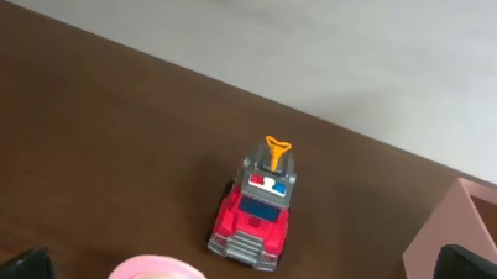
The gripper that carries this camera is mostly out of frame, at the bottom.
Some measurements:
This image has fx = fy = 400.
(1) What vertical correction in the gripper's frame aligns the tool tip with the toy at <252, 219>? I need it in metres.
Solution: 0.13 down
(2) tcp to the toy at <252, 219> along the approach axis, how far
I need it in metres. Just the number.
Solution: 0.18
